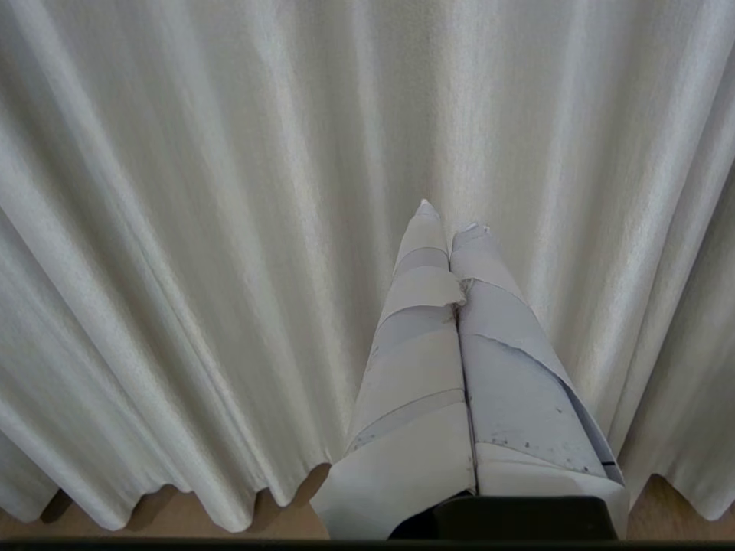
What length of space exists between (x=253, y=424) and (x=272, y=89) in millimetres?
669

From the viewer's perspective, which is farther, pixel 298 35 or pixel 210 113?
pixel 210 113

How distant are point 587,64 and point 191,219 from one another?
49.8 cm

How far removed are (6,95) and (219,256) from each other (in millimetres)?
290

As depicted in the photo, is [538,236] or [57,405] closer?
[538,236]

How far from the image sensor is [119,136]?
551mm

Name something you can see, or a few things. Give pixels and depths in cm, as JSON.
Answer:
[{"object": "curtains", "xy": [144, 230], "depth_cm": 61.6}]

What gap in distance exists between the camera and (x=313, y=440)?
42.24 inches

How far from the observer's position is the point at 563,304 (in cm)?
63.0

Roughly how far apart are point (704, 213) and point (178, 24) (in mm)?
575

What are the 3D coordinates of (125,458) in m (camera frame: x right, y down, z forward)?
(-0.521, 0.397, 1.101)

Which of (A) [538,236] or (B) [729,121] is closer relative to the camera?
(B) [729,121]

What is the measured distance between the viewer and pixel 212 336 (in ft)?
2.502

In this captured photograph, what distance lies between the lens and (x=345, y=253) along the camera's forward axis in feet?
1.960

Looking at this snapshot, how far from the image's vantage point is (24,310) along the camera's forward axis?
810 mm

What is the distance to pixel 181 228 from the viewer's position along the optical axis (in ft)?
2.141

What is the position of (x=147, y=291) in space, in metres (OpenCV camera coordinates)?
(-0.296, 0.021, 0.693)

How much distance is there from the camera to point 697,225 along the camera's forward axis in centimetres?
50.3
